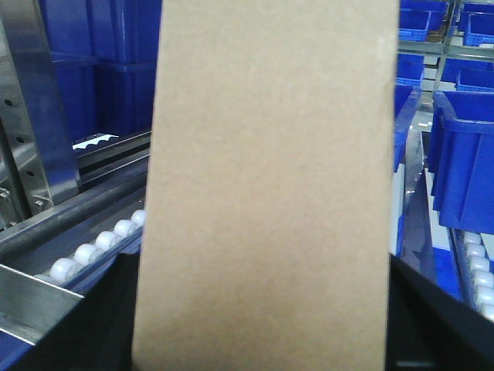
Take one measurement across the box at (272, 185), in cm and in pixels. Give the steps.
Physical size ≈ 5.1 cm
Edges: (147, 180), (390, 190)
Size in pixels = √((390 − 147)² + (190 − 180)²) = 243 px
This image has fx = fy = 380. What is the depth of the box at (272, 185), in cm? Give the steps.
Distance from the camera = focal length × physical size ÷ size in pixels = 380 × 5.1 ÷ 243 = 8.0 cm
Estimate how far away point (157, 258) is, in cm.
8.2
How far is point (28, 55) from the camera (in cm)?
45.8
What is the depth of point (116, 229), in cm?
54.2
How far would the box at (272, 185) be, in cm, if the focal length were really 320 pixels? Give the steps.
Distance from the camera = focal length × physical size ÷ size in pixels = 320 × 5.1 ÷ 243 = 6.7 cm
